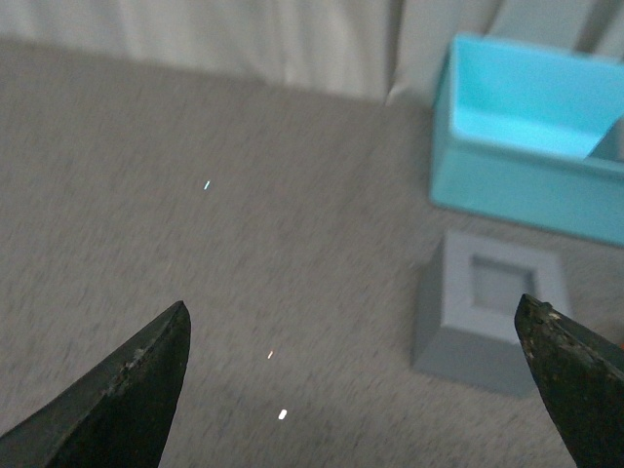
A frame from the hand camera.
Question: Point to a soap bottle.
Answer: Soap bottle not visible.

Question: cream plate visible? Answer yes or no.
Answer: No.

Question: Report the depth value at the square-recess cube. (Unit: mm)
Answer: 279

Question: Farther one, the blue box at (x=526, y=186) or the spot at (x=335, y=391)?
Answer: blue box at (x=526, y=186)

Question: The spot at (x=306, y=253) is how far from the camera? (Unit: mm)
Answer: 395

